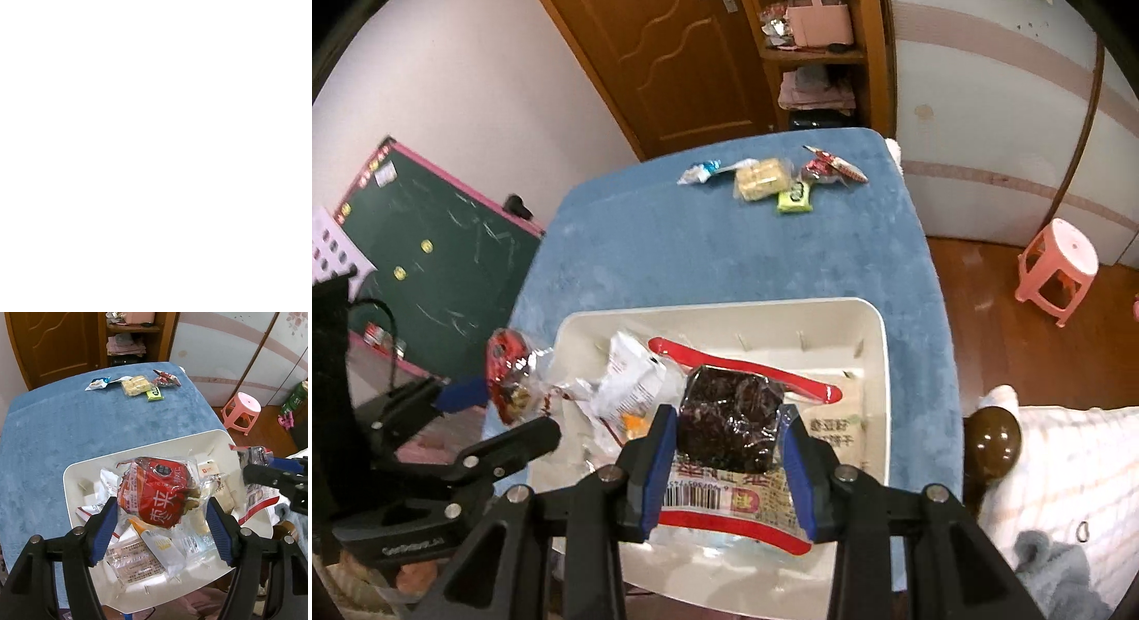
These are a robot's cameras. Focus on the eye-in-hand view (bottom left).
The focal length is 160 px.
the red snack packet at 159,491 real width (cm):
5
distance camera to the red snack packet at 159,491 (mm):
94
